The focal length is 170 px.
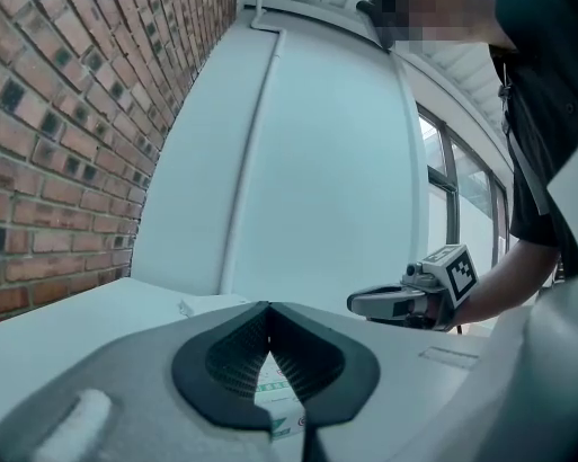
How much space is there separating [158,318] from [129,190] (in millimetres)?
441

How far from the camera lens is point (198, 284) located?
58.0cm

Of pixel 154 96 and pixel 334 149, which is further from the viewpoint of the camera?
pixel 334 149

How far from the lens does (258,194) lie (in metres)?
0.65

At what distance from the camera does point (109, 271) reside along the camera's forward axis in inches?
15.34

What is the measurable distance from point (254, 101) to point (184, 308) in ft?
2.87

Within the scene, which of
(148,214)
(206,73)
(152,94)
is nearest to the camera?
(152,94)

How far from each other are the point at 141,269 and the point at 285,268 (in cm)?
58.5

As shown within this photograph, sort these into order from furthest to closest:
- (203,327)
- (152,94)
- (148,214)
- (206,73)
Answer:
1. (206,73)
2. (148,214)
3. (152,94)
4. (203,327)

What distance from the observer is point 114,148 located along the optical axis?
1.003ft

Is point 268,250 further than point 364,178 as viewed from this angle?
No

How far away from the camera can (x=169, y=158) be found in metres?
0.56

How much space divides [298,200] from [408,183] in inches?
26.55

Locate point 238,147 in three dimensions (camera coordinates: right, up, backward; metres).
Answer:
(-0.205, 0.350, -0.636)

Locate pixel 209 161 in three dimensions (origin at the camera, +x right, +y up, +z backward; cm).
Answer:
(-31.9, 28.1, -60.6)

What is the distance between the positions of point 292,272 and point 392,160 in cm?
79.3

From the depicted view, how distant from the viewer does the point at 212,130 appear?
61.2 centimetres

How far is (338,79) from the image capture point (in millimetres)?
783

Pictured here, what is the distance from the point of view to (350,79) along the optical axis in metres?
0.81

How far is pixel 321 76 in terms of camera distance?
0.76m

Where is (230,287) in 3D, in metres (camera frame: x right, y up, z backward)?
(-0.214, -0.216, -0.597)

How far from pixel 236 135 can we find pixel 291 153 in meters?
0.25

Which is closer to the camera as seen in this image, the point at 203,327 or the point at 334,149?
the point at 203,327
